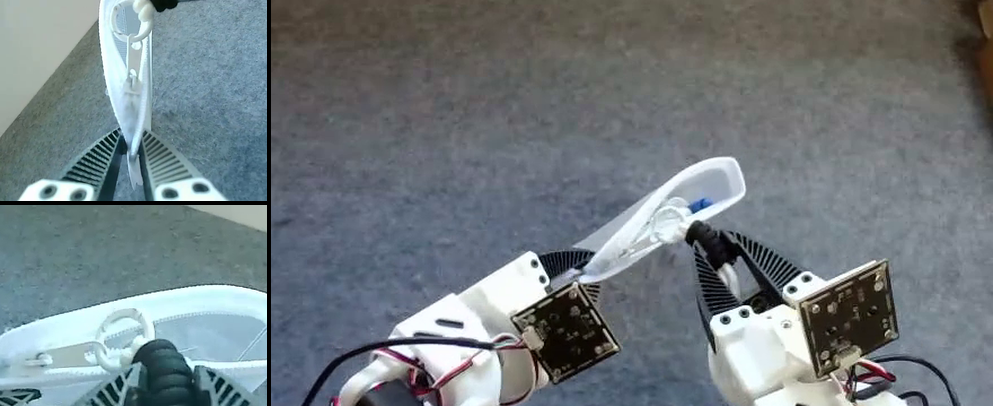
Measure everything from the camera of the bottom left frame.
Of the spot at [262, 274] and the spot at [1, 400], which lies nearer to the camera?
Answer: The spot at [1, 400]
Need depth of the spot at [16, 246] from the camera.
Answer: 0.541 meters
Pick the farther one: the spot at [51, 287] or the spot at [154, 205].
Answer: The spot at [154, 205]
